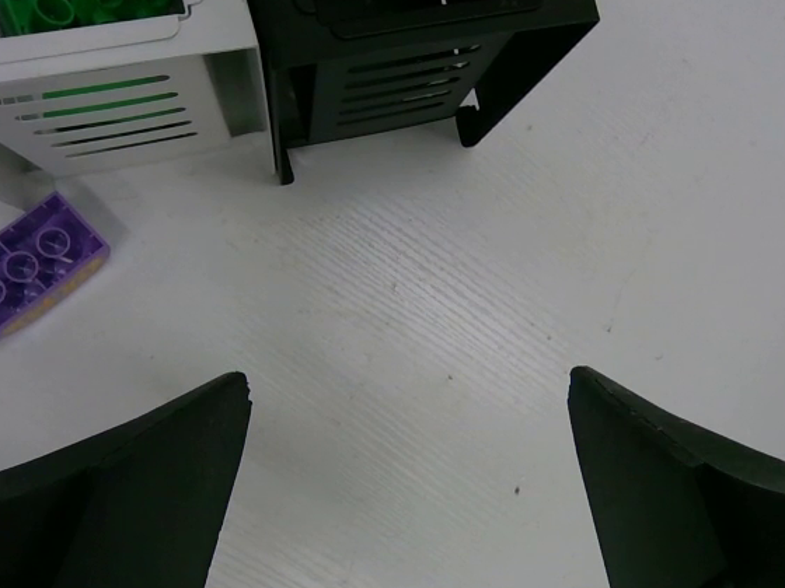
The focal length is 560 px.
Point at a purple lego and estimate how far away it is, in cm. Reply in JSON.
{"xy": [42, 256], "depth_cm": 23.8}
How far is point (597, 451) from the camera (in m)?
0.124
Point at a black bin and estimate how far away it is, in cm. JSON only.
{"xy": [373, 51], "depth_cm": 16.1}
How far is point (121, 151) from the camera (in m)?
0.224
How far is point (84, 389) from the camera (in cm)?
25.4
